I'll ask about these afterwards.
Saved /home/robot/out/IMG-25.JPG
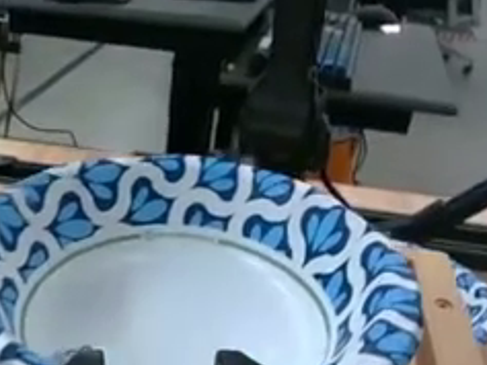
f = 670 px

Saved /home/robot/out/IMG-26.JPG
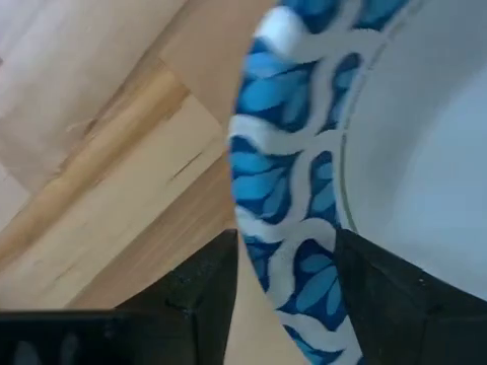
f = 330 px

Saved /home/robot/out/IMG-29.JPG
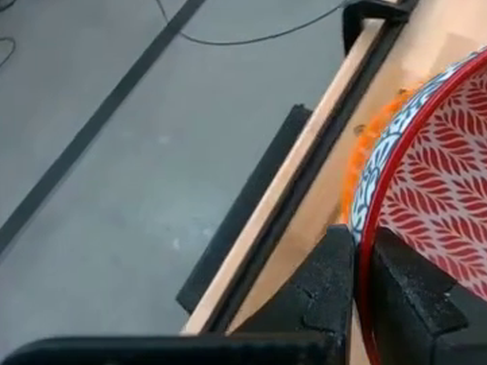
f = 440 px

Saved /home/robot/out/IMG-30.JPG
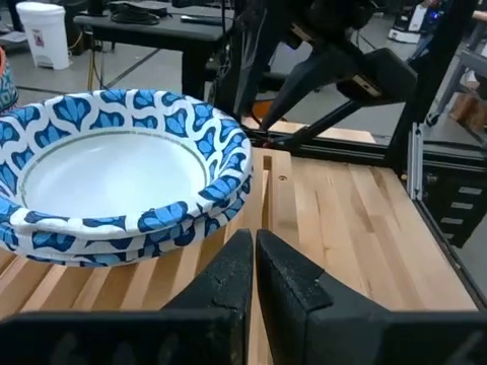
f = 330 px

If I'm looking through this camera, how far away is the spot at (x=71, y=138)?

10.4 in

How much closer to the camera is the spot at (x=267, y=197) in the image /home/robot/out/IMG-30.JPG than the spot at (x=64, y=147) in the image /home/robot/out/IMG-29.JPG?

54.4 in

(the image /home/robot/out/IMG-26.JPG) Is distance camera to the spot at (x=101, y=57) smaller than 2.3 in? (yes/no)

No

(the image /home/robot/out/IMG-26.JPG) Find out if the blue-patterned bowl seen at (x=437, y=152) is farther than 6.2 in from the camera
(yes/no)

No

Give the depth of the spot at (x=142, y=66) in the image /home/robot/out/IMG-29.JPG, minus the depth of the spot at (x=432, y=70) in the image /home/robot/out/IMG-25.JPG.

16.2 in

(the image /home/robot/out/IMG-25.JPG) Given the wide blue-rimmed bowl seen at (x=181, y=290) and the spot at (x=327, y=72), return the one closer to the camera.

The wide blue-rimmed bowl seen at (x=181, y=290)

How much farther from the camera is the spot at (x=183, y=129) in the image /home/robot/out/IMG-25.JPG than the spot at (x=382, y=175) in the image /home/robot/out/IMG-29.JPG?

43.0 in

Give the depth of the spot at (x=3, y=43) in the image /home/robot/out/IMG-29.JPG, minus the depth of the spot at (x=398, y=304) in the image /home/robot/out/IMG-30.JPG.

61.1 in

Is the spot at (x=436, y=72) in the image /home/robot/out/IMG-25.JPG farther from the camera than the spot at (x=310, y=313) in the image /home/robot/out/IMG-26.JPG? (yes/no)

Yes

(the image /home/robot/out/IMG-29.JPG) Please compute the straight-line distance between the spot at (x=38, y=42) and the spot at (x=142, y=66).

20.7 in

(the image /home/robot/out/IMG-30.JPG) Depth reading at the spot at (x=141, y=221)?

6.1 in

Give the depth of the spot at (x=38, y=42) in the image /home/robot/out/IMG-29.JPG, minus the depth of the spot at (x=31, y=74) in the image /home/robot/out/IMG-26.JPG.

70.5 in

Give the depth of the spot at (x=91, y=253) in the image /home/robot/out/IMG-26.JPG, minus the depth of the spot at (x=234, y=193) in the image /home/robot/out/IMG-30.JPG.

-1.9 in

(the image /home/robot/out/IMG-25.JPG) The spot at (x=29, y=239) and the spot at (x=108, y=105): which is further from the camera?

The spot at (x=108, y=105)

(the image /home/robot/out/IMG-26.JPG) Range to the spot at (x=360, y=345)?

3.3 in

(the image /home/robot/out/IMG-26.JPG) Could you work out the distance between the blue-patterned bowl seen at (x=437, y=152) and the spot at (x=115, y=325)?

4.3 in

